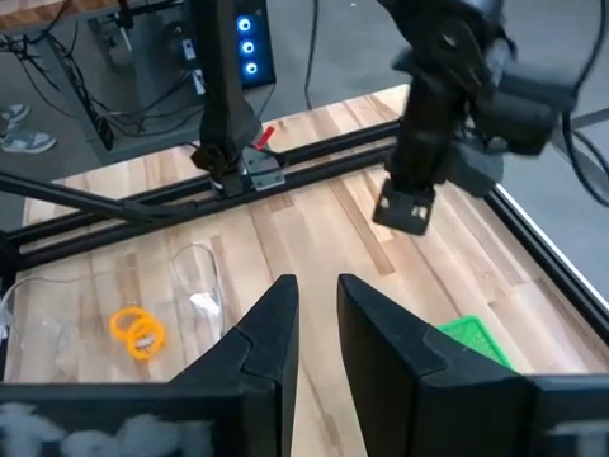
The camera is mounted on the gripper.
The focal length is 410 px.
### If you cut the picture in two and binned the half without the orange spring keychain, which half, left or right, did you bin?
right

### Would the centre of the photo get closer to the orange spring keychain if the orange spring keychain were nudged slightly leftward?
no

